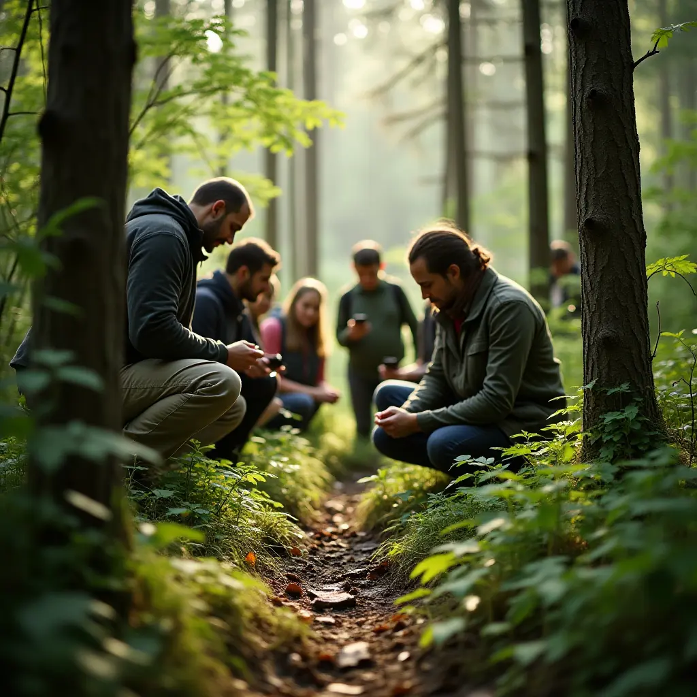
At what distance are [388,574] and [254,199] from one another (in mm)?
5600

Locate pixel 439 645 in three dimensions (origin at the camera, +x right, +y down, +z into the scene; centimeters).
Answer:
(32, 105, 234)

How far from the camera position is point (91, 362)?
6.87ft

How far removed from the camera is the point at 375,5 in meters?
38.6

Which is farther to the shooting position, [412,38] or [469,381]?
[412,38]

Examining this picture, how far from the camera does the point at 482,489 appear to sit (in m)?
2.66

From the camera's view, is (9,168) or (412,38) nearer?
(9,168)

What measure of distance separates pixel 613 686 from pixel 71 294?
188cm

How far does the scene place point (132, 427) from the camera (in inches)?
147

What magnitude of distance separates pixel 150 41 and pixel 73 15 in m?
3.99

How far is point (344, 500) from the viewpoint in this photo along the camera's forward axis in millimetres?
5602

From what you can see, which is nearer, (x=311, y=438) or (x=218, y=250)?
(x=311, y=438)

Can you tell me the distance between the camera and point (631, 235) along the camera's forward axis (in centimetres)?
334

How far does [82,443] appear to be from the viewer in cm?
167

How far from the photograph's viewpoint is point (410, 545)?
133 inches

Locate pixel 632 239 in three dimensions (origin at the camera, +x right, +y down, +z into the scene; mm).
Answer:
(1429, -546, 3338)

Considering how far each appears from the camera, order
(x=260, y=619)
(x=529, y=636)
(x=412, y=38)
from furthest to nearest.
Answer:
1. (x=412, y=38)
2. (x=260, y=619)
3. (x=529, y=636)

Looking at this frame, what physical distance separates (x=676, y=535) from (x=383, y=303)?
5451 mm

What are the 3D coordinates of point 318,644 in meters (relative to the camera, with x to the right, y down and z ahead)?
(-0.12, 1.17, 2.63)

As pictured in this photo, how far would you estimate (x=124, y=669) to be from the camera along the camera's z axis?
161 cm

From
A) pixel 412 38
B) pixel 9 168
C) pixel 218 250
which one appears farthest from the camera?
pixel 412 38

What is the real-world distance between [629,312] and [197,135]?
183 inches

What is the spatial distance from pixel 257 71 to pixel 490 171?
121ft
